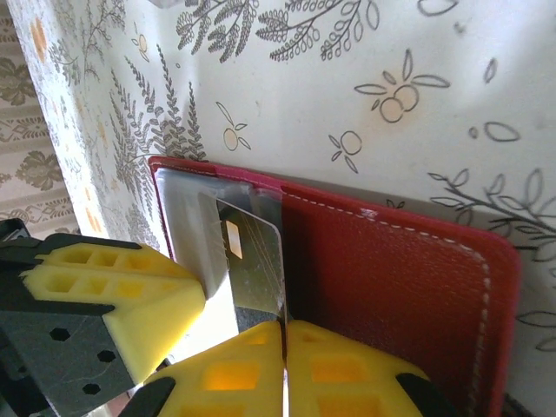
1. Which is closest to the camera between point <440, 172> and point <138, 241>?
Point <440, 172>.
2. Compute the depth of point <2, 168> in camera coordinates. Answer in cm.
52.6cm.
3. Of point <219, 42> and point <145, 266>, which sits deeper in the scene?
Point <145, 266>.
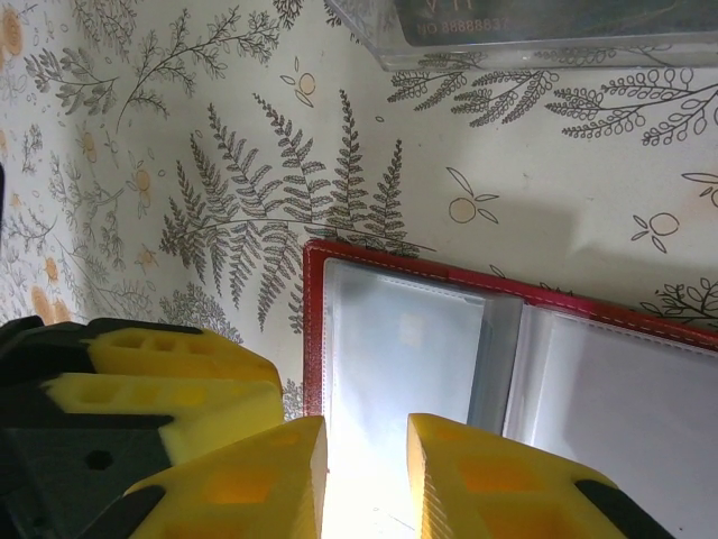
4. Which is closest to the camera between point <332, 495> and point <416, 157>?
Point <416, 157>.
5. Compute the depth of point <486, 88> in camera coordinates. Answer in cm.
12.2cm.
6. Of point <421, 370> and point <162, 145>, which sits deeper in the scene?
Point <162, 145>.
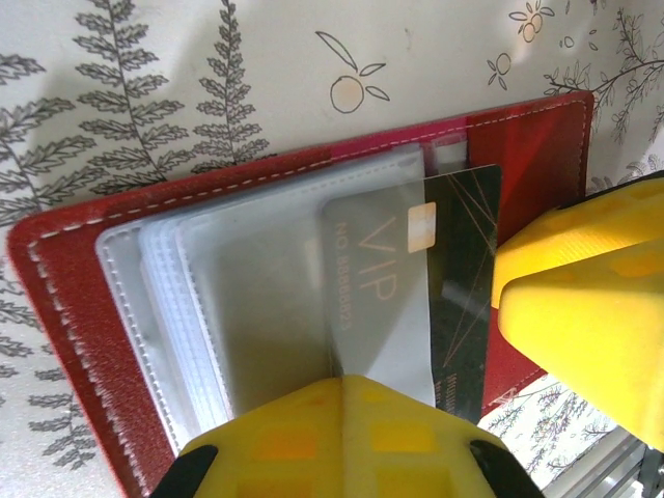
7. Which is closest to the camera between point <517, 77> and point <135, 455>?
Point <135, 455>.
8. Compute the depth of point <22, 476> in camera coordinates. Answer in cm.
7.5cm.
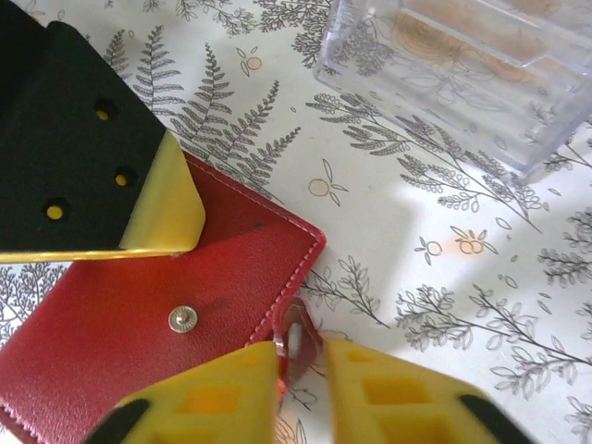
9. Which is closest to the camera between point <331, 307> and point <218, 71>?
Point <331, 307>.
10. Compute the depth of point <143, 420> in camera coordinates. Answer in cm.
5.8cm.
